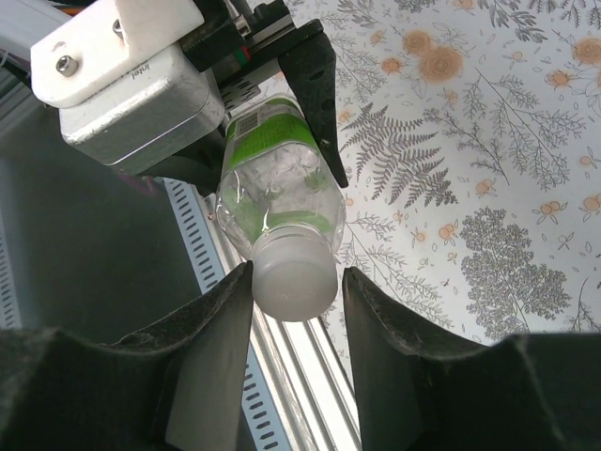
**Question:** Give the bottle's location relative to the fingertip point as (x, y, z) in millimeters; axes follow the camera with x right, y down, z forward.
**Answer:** (-8, -28, 11)

